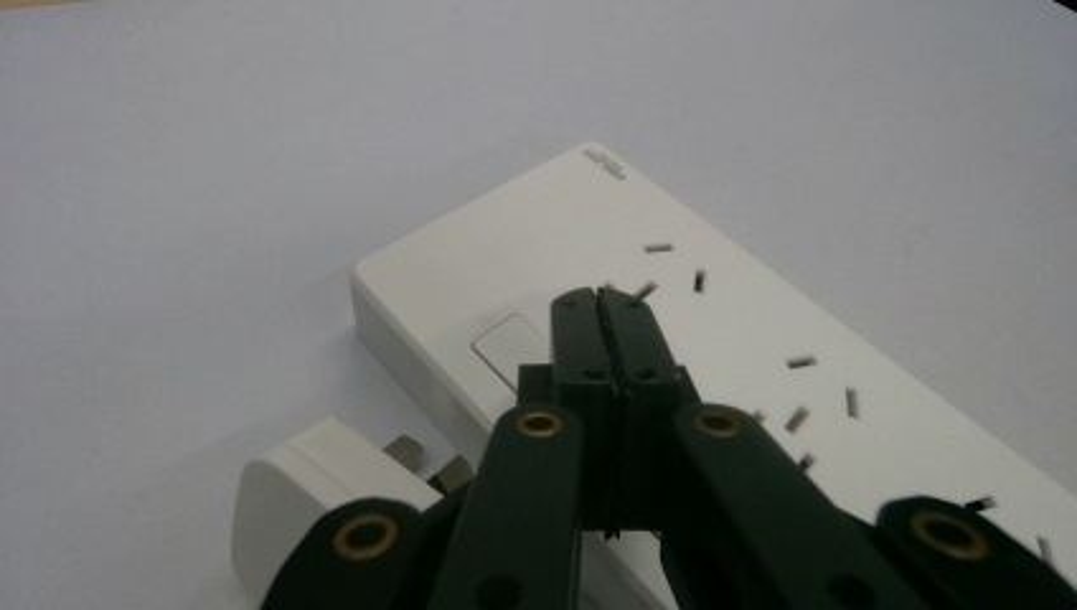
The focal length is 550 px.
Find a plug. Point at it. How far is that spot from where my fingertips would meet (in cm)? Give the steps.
Where the fingertips would meet: pixel (585, 342), depth ≈ 11.4 cm
Plug: pixel (316, 489), depth ≈ 8.3 cm
Forward = object depth - fingertip depth = 8.3 - 11.4 = -3.1 cm
Right of the fingertips ≈ -4.3 cm
Down from the fingertips ≈ 2.0 cm
Distance = √(forward² + right² + down²) = √((-3.1)² + (-4.3)² + 2.0²) = 5.7 cm
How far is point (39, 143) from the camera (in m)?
0.165
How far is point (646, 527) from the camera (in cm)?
8.1
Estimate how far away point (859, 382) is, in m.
0.127
